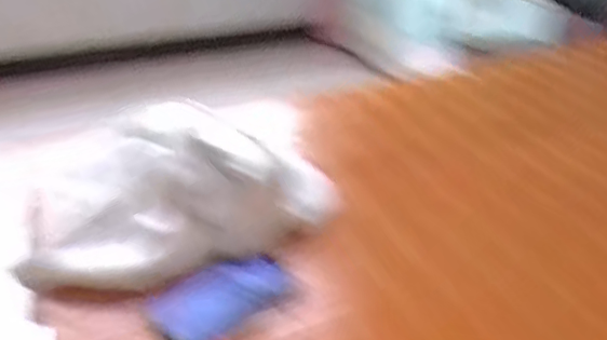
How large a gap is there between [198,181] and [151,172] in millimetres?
63

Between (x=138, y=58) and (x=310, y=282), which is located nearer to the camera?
(x=310, y=282)

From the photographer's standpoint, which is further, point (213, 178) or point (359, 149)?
point (359, 149)

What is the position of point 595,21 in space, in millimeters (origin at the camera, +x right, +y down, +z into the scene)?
(918, -468, 1890)

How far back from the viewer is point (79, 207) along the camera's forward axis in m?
0.814

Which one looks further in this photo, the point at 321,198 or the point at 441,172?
the point at 441,172

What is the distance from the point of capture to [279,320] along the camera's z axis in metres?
0.669

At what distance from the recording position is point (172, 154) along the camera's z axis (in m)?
0.798

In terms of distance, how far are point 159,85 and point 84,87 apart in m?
0.374

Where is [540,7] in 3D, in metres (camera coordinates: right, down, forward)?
(0.761, -0.524, 1.932)

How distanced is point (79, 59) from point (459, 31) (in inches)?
53.17

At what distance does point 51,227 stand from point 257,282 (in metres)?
0.322

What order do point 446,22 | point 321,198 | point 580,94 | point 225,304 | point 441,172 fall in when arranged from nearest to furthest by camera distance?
point 225,304
point 321,198
point 441,172
point 580,94
point 446,22

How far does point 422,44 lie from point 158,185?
4.687 ft

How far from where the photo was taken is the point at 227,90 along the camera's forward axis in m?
2.310

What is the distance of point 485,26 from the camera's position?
2.022 metres

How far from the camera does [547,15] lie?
193.3 centimetres

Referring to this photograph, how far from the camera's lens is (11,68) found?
79.59 inches

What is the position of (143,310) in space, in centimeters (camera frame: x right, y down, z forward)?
(-18.0, 15.7, 67.6)

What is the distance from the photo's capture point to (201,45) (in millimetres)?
2291

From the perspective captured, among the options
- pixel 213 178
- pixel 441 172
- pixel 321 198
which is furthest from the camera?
pixel 441 172

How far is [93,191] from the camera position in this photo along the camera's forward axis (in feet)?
2.698

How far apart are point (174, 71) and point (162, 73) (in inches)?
3.31
